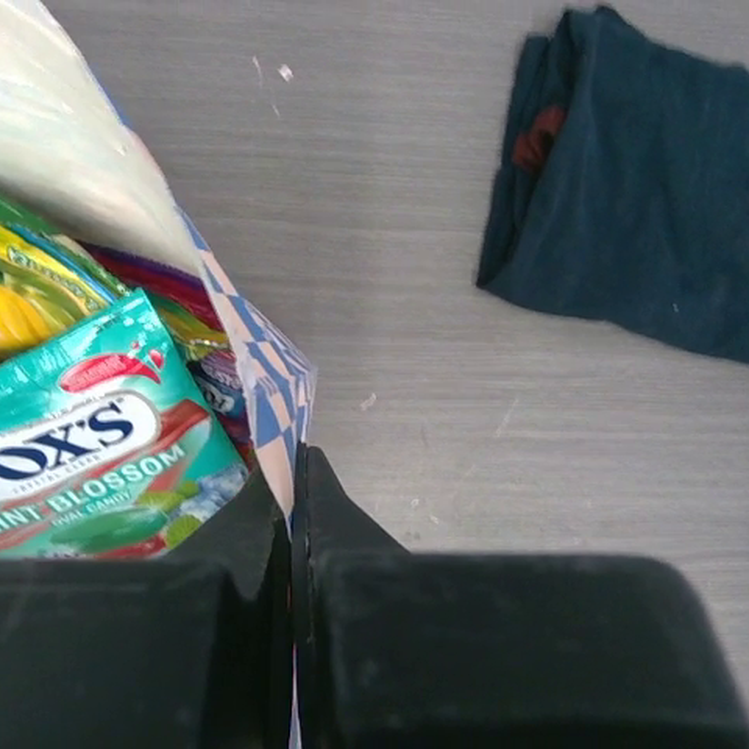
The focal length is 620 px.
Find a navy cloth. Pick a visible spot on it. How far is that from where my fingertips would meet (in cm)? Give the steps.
Where the fingertips would meet: at (293, 455), depth ~ 14.9 cm
Navy cloth: at (662, 188), depth ~ 37.0 cm
Ahead = object depth - fingertip depth = 37.0 - 14.9 = 22.1 cm
Right of the fingertips ~ 22.2 cm
Down from the fingertips ~ -13.6 cm
Total distance = sqrt(ahead**2 + right**2 + down**2) = sqrt(22.1**2 + 22.2**2 + (-13.6)**2) = 34.1 cm
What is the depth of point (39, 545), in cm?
27.0
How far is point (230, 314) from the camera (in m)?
0.122
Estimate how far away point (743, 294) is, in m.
0.380
